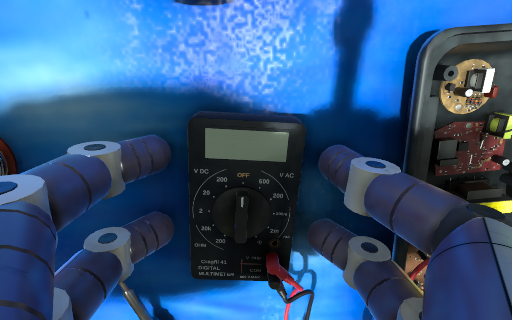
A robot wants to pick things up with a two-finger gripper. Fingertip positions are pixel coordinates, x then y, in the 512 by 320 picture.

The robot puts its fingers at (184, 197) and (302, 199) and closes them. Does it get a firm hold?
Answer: Yes

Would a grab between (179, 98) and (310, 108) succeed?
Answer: No

